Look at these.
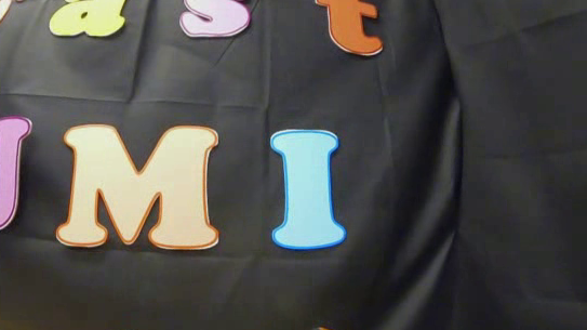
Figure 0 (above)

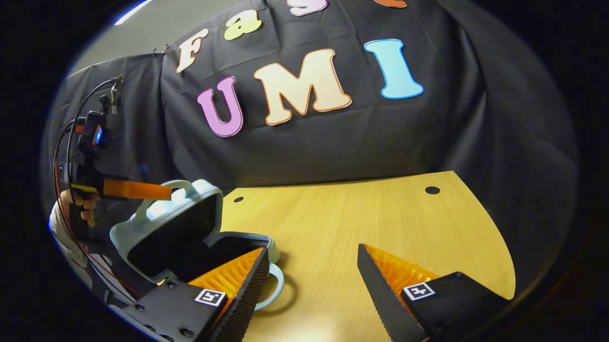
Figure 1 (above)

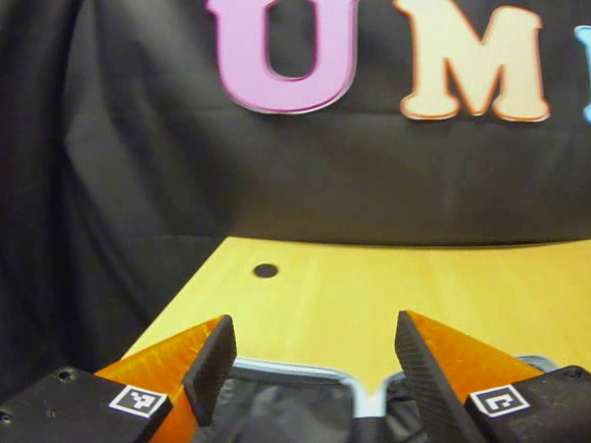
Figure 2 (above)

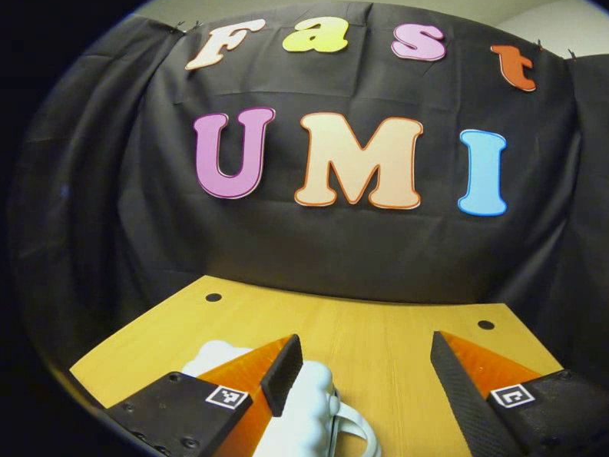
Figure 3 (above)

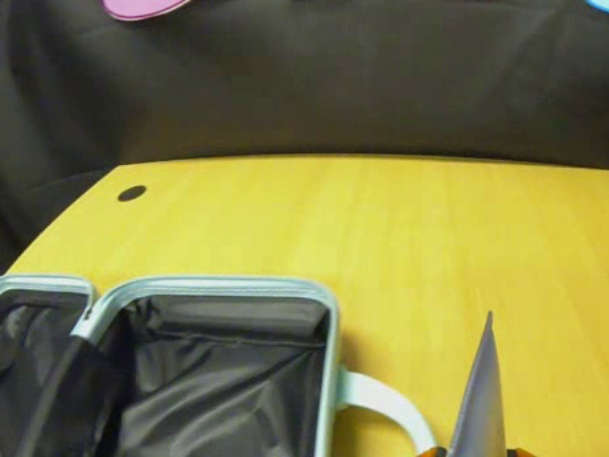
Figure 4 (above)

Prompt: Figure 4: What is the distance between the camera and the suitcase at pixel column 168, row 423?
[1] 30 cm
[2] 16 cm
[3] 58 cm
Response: 1

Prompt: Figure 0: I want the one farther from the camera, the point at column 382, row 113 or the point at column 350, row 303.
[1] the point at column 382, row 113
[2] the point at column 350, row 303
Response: 1

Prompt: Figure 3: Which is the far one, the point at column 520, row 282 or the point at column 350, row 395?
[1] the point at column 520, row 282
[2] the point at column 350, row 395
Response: 1

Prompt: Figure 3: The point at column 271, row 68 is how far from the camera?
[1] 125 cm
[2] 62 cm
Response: 2

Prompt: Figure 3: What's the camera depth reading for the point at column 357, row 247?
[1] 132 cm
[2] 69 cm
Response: 2

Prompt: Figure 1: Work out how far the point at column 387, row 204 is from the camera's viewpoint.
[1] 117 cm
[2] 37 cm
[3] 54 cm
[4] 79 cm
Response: 3

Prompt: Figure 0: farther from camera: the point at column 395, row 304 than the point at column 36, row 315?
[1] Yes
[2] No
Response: 1

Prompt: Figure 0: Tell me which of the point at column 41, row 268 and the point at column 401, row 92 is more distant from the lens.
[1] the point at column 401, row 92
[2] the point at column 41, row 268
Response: 1

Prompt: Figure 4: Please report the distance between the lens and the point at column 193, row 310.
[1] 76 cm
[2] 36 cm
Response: 2

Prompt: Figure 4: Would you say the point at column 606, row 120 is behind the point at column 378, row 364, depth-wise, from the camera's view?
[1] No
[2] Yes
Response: 2

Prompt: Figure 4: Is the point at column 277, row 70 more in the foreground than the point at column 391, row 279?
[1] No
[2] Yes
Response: 1

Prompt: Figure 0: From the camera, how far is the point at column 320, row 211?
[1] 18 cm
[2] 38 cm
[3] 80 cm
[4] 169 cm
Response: 3

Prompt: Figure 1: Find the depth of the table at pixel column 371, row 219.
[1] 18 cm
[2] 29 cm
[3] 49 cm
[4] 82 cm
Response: 3

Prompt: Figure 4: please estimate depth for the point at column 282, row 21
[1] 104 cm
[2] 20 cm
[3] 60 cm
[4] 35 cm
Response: 3

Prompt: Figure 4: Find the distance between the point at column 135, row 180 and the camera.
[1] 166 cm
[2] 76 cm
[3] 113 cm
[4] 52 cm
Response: 2

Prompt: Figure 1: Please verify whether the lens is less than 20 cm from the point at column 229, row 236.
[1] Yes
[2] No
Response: 2

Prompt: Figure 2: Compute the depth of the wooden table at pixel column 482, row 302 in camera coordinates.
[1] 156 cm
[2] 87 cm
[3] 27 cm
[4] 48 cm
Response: 4

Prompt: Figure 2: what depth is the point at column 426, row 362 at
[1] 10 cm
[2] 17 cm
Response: 1

